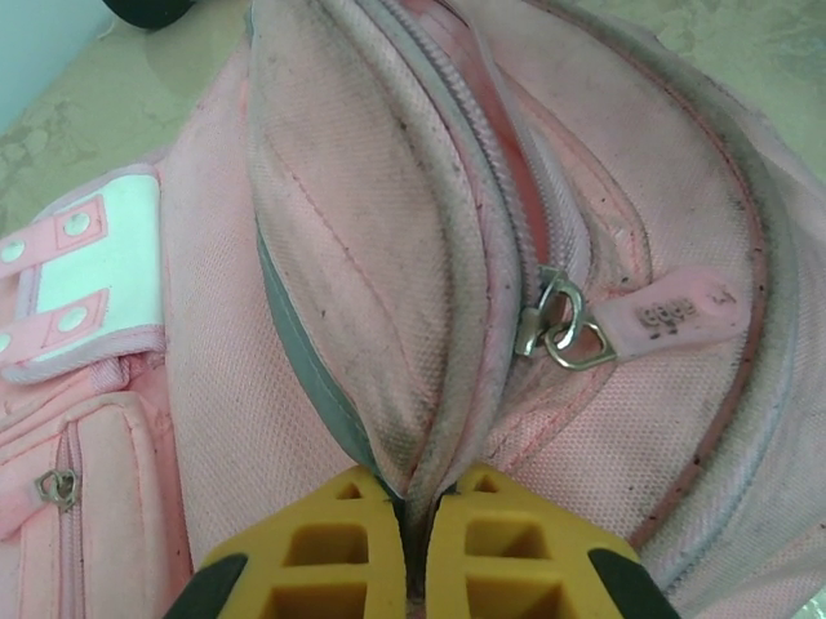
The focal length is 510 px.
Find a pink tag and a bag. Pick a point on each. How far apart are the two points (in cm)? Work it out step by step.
Pink tag: pixel (689, 308), depth ≈ 8.7 cm
Bag: pixel (525, 250), depth ≈ 8.4 cm
Difference across the image ≈ 3.1 cm
Depth difference = 8.7 - 8.4 = 0.3 cm
Total distance = √(difference across the image² + depth difference²) = √(3.1² + 0.3²) = 3.1 cm
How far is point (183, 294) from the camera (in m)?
0.16
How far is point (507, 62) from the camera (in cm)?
13.0
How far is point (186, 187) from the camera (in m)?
0.20
